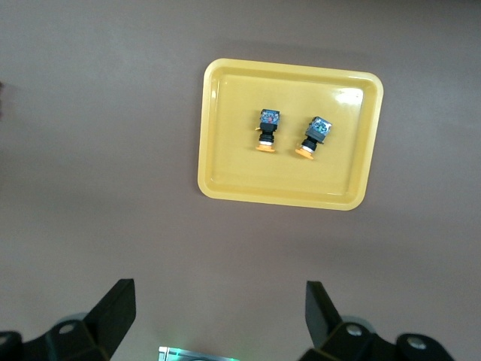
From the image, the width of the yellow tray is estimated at thirty-four centimetres.
